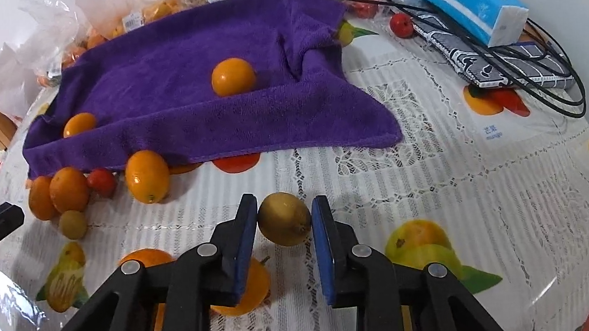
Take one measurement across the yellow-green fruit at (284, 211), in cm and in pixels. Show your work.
Physical size ≈ 2.7 cm
Edges: (282, 246), (286, 192)
Size in the image = sqrt((286 - 282)^2 + (246 - 192)^2) = 54 px
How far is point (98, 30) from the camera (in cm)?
32.6
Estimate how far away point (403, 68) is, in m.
0.20
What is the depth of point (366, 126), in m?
0.15
